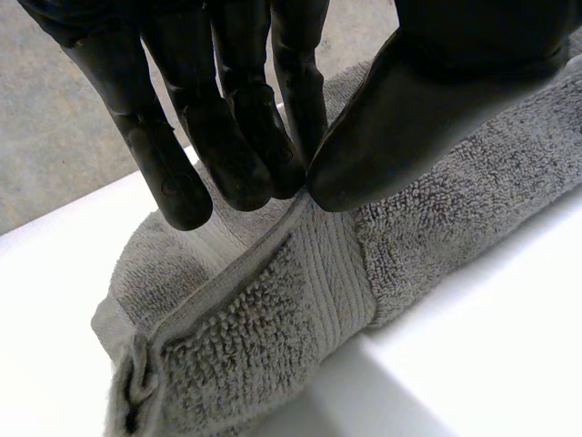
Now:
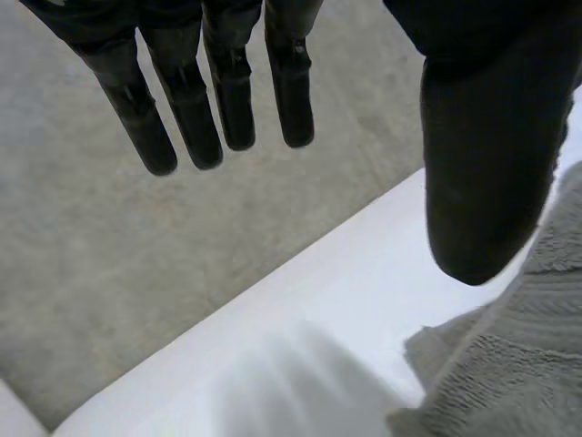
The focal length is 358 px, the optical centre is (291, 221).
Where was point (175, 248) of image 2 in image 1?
[74, 132]
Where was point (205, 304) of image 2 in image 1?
[97, 179]
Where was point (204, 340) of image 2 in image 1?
[93, 202]
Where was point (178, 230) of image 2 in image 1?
[77, 119]
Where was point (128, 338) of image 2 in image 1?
[33, 196]
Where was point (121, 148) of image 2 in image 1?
[25, 41]
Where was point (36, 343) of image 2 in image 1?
out of view
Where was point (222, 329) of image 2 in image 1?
[107, 196]
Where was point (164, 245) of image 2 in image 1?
[64, 129]
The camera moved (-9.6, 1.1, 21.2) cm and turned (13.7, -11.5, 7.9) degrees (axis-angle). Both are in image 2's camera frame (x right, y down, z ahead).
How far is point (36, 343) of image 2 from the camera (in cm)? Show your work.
Same point in image 1: out of view, so can't triangulate
Depth by eye ~ 43.4 cm
